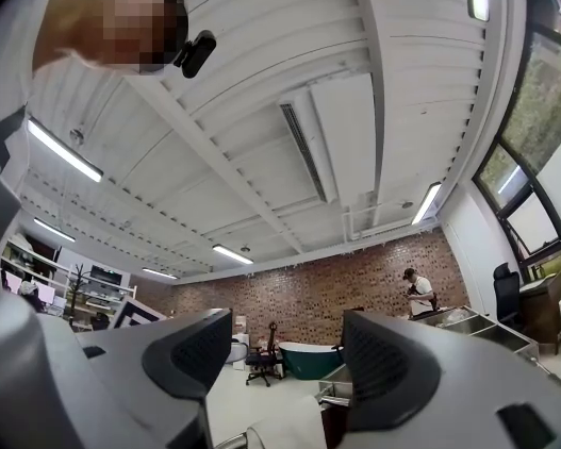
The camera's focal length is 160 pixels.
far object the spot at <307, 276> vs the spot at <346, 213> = spot at <307, 276>
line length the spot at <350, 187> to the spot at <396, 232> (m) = 2.40
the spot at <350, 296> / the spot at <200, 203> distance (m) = 3.58
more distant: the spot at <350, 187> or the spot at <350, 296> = spot at <350, 296>
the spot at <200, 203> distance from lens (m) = 2.44
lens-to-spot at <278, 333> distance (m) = 3.56
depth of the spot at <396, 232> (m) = 3.27
